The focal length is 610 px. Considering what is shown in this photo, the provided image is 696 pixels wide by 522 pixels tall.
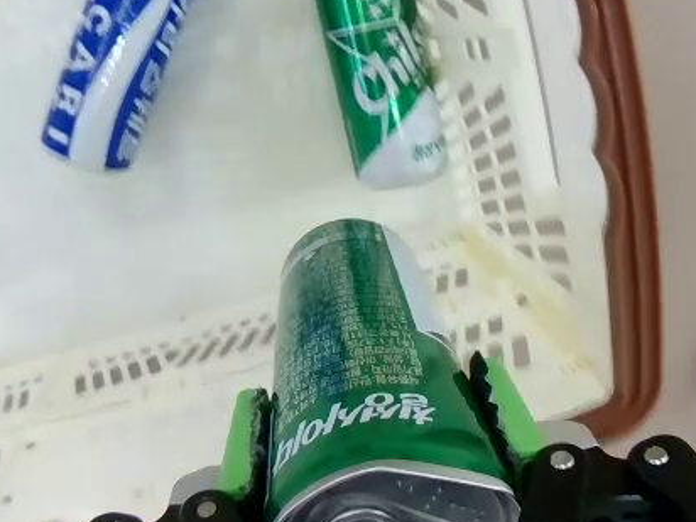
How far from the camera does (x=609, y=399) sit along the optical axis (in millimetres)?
193

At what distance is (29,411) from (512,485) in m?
0.290

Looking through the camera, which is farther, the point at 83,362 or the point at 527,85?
the point at 83,362

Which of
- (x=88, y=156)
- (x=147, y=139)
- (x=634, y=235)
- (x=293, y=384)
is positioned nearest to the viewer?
(x=293, y=384)

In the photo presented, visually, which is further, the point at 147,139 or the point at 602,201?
the point at 147,139

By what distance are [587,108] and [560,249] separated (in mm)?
68

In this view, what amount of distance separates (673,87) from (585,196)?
252 mm

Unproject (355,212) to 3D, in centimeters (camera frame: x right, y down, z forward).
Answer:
(0.5, -2.9, 36.2)

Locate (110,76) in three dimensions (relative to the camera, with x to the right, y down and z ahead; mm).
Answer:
(-115, -89, 273)

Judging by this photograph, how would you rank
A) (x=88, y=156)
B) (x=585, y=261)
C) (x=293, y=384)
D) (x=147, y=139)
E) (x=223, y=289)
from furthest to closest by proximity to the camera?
1. (x=223, y=289)
2. (x=147, y=139)
3. (x=88, y=156)
4. (x=585, y=261)
5. (x=293, y=384)

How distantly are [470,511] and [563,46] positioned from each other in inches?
5.32

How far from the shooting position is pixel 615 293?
0.181m

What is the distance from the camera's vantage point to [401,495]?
9.7 centimetres

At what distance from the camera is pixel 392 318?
0.472ft

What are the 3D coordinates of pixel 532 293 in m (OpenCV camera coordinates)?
(0.084, 0.015, 0.269)

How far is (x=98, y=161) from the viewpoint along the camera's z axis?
286mm

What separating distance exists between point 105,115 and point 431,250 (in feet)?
0.656

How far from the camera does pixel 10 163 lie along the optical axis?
32.4 centimetres

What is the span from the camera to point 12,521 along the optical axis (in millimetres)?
208

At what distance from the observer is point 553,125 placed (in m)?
0.196

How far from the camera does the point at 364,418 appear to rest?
10.8cm

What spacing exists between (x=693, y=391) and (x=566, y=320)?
317 mm

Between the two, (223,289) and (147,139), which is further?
(223,289)
